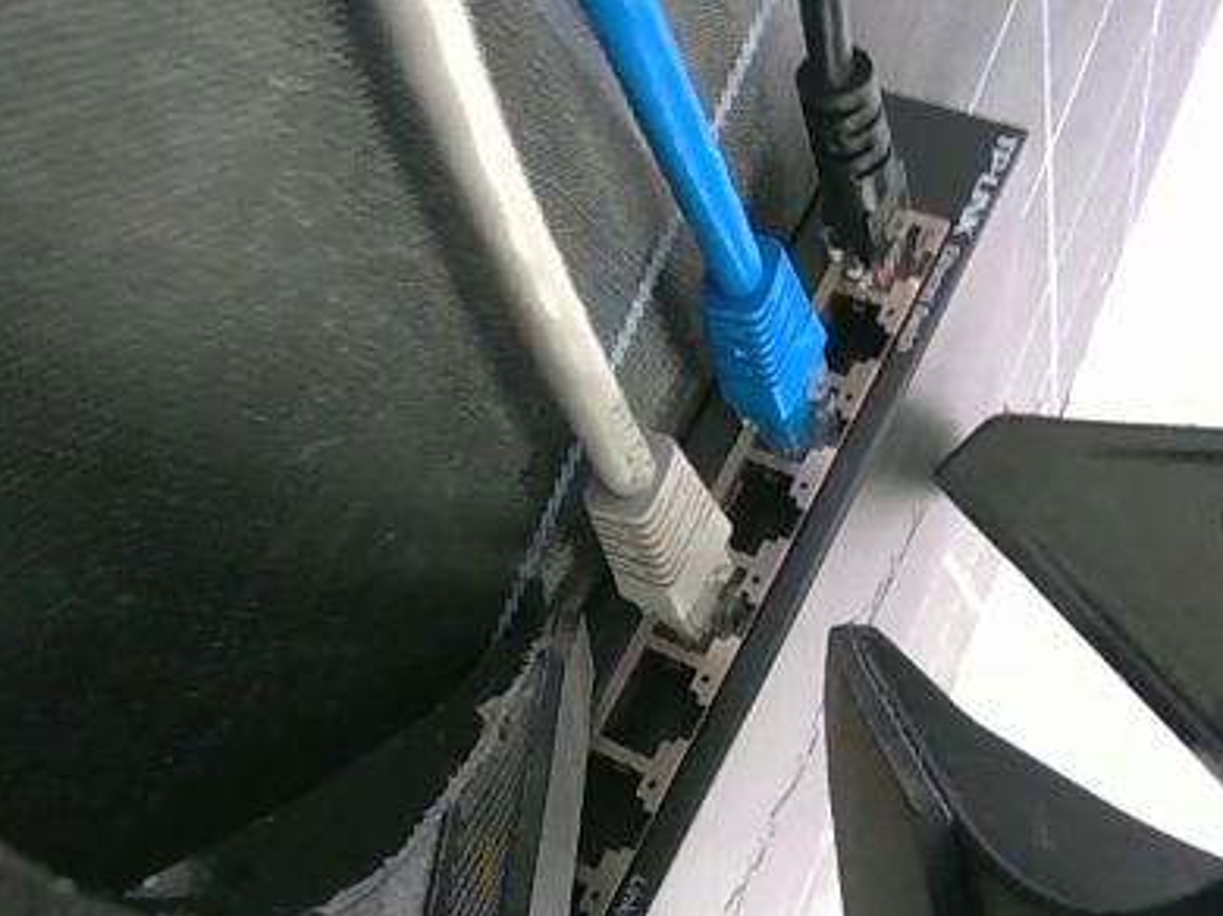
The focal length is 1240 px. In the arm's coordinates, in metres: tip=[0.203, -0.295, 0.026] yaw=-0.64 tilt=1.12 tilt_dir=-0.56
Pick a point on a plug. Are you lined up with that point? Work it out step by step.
Plug: at (860, 167)
Going straight down, the gripper lands at: (699, 656)
Error right in the picture ≈ 0.049 m
Error up in the picture ≈ 0.040 m
Picture right, in the arm's axes = (cos(yaw), sin(yaw)) = (cos(-0.64), sin(-0.64)) = (0.802, -0.597)
Picture up, in the arm's axes = (-sin(yaw), cos(yaw)) = (0.597, 0.802)
Move = error right × picture right + error up × picture up = 0.049 × (0.802, -0.597) + 0.040 × (0.597, 0.802) = (0.063, 0.003) m
New position = tip + move = (0.203, -0.295) + (0.063, 0.003) = (0.266, -0.292) m
Length of the move = √(0.063² + 0.003²) = 0.063 m
Lined up (within 0.02 m)? 0.063 ≥ 0.02, so no
